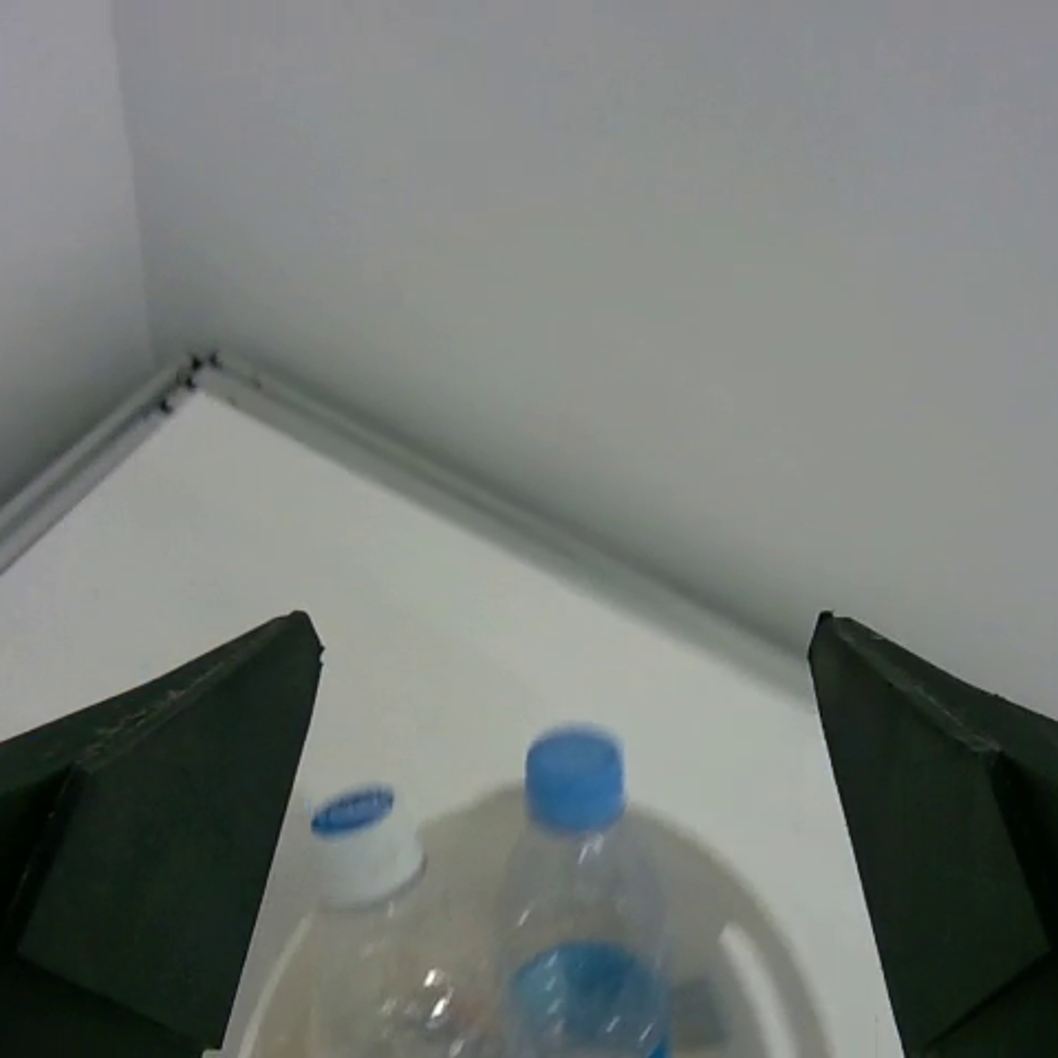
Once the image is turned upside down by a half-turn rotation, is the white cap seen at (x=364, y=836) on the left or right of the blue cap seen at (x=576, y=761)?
Right
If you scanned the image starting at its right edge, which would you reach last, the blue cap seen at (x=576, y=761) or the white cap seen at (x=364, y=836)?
The white cap
